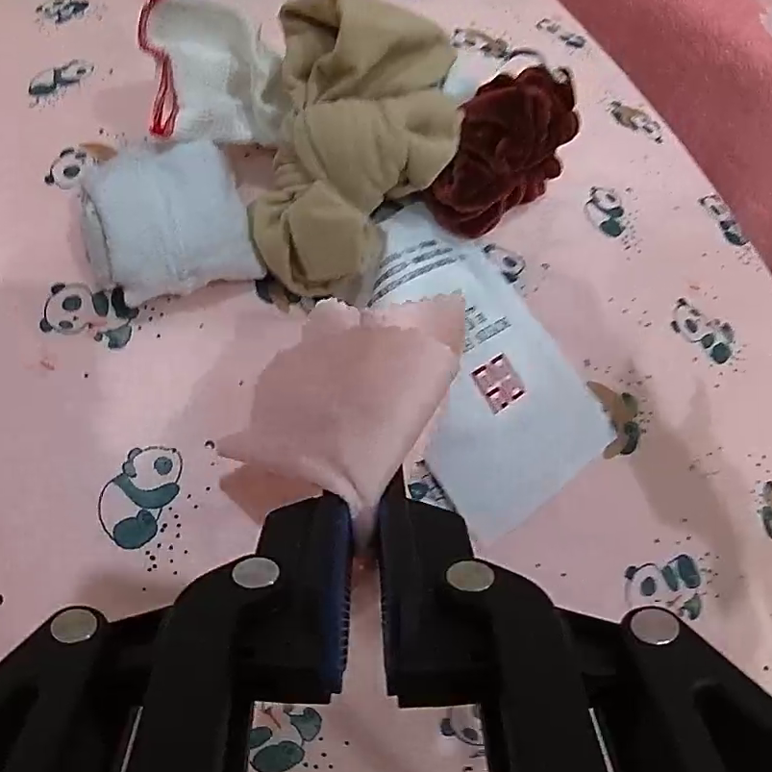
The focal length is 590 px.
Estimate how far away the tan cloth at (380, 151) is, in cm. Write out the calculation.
Real size ≈ 5.1 cm
Opposite edges: (283, 137), (446, 162)
Size in the image = √((446 − 283)² + (162 − 137)²) = 165 px
Depth = focal length × real size ÷ size in the image = 590 × 5.1 ÷ 165 = 18.2 cm
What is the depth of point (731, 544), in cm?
17.9
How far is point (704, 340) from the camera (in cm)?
22.8
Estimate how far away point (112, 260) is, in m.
0.163
